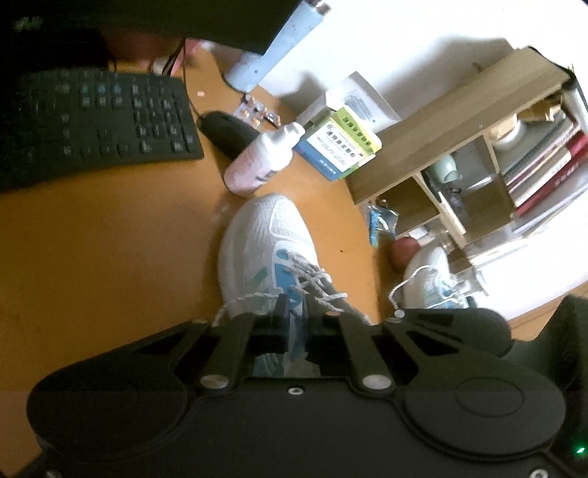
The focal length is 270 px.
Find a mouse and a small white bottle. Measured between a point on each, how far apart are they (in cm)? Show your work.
Mouse: at (229, 133), depth ≈ 32.3 cm
Small white bottle: at (268, 155), depth ≈ 27.2 cm
Difference in the image plane ≈ 7.3 cm
Depth difference = 32.3 - 27.2 = 5.1 cm
Total distance = √(difference in the image plane² + depth difference²) = √(7.3² + 5.1²) = 8.9 cm
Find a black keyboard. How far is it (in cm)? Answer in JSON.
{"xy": [129, 118], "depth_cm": 22.2}
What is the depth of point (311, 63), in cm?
46.8
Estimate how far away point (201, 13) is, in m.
0.176
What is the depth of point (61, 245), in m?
0.157
